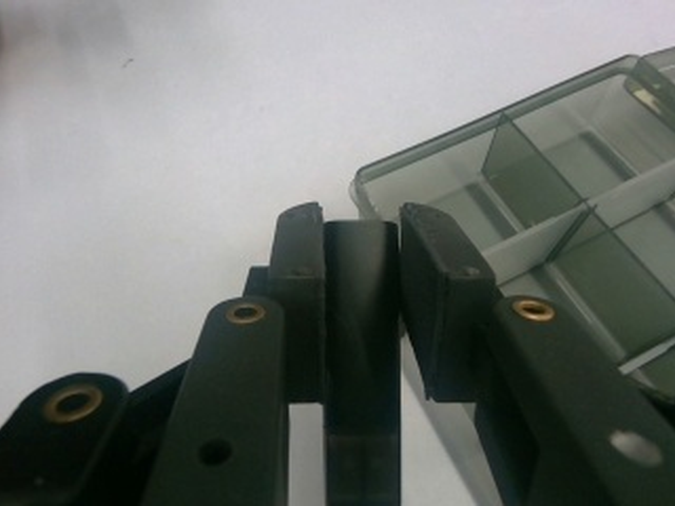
So how much further back is point x=3, y=146 than point x=7, y=334, then? Answer in a sentence.
Answer: Depth-wise, point x=3, y=146 exceeds point x=7, y=334 by 5.0 centimetres.
Is point x=452, y=243 further away from the camera than point x=247, y=108?
Answer: nope
Quick one: depth of point x=359, y=70? Answer in a sentence.
Answer: From the viewpoint of this photo, point x=359, y=70 is 24.4 centimetres away.
In terms of distance from the camera, by what margin does point x=503, y=30 exceed point x=465, y=450? Answer in a sentence.
Answer: Point x=503, y=30 sits deeper in the scene than point x=465, y=450, by 9.4 centimetres.
Between point x=359, y=70 and point x=3, y=146, what's the distance? Answer in a sentence.
Answer: As the crow flies, point x=359, y=70 to point x=3, y=146 is 19.2 centimetres.
